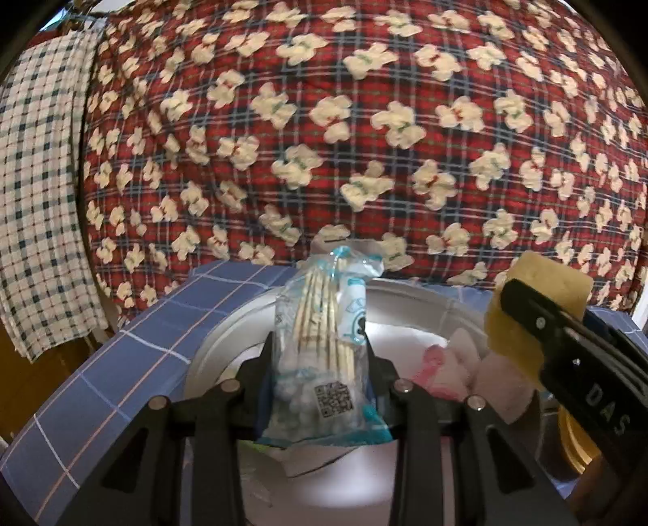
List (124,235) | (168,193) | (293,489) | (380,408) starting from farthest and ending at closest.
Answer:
(124,235) > (168,193) > (293,489) > (380,408)

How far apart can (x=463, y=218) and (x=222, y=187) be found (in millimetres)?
412

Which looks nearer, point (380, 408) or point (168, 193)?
point (380, 408)

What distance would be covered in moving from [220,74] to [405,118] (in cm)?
31.5

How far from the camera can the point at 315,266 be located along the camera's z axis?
0.117m

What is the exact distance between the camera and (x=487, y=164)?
283 millimetres

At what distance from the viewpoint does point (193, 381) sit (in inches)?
5.37

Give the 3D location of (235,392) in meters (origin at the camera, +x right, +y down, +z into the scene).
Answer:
(-0.027, 0.039, 0.073)

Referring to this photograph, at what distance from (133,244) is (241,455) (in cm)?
60.4

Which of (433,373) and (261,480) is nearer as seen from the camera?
(261,480)

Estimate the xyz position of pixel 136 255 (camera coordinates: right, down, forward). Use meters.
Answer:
(-0.472, -0.058, 0.521)

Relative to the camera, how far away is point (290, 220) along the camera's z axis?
1.320 feet

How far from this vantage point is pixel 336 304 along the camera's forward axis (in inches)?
4.05

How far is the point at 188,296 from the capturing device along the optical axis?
346mm

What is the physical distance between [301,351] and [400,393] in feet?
0.128

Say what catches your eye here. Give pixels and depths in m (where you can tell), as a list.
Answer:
- checked cloth (36,202)
- round silver basin (227,336): 0.201 m
- sponge (543,283)

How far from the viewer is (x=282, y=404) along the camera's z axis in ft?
0.256

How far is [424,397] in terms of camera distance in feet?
0.228
